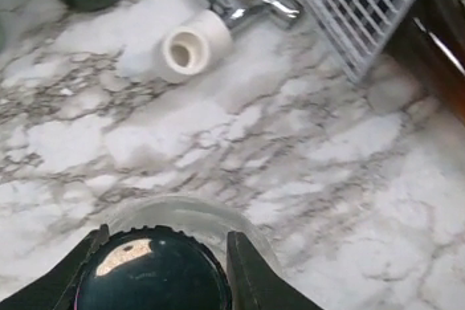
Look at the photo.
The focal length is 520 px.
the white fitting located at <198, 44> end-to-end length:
6 centimeters
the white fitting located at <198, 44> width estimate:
3 centimeters
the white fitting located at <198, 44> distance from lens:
36 centimeters
